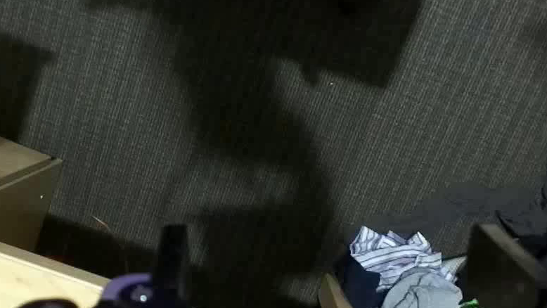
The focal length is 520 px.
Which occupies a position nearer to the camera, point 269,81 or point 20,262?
point 20,262

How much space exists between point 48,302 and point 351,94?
1207 mm

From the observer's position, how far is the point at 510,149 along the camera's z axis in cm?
131.2

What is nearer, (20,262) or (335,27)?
(20,262)

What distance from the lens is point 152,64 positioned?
1244 millimetres

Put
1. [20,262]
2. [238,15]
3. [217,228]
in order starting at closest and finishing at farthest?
[20,262] < [238,15] < [217,228]

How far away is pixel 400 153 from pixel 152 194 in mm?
628

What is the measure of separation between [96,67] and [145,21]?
16.2cm

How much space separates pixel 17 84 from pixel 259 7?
61.4 centimetres

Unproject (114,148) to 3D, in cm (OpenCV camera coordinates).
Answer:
(-39.8, -1.5, 127.0)

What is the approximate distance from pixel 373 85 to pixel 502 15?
32.6 cm

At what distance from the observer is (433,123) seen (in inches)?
50.95

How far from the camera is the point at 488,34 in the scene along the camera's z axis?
1.270 meters

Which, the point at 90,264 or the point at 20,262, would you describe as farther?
the point at 90,264

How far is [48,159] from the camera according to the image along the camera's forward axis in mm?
1181

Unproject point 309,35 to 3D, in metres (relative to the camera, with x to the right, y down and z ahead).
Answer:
(0.082, -0.277, 1.248)

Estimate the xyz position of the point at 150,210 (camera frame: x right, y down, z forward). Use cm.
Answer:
(-31.6, 14.5, 129.8)

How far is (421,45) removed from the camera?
1265 millimetres

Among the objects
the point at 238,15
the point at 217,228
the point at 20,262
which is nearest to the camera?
the point at 20,262

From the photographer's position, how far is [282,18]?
1.239 meters

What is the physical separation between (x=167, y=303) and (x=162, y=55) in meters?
1.188

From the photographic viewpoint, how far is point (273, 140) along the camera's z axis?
1284 millimetres

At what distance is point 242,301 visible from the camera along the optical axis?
1.342 m
